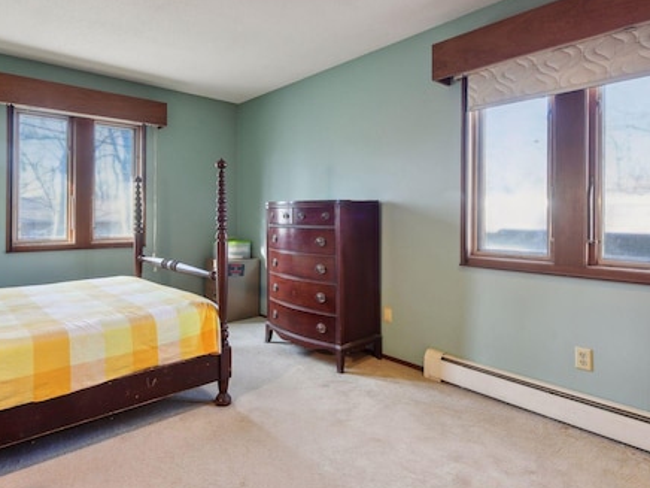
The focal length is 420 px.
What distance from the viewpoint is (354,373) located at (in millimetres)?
3076

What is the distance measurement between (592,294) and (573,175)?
2.14 ft

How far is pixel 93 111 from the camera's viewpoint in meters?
3.39

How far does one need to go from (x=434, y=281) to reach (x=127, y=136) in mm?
3074

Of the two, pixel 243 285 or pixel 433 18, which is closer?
pixel 433 18

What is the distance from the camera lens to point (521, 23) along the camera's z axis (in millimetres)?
2473

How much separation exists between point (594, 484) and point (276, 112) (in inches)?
144

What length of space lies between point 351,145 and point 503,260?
1.50 m

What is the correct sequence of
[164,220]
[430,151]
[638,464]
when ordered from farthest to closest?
1. [164,220]
2. [430,151]
3. [638,464]

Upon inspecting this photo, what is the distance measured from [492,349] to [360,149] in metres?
1.76

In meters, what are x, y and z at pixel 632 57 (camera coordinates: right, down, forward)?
(1.46, -0.90, 2.22)

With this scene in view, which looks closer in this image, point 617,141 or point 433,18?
point 617,141

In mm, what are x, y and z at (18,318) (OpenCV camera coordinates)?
(-1579, 385, 1987)

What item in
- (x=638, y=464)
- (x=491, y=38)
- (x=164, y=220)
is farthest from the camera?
(x=164, y=220)

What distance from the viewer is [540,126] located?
8.83ft

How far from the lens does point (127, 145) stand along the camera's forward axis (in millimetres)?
3867

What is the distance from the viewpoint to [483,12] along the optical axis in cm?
276

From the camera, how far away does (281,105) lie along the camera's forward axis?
13.8 ft

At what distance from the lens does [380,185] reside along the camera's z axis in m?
3.39

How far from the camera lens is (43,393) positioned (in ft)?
5.75

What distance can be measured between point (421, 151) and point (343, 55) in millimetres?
1063

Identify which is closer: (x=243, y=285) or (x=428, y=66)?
(x=428, y=66)

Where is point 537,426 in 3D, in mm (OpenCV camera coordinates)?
(1108, 966, 2463)
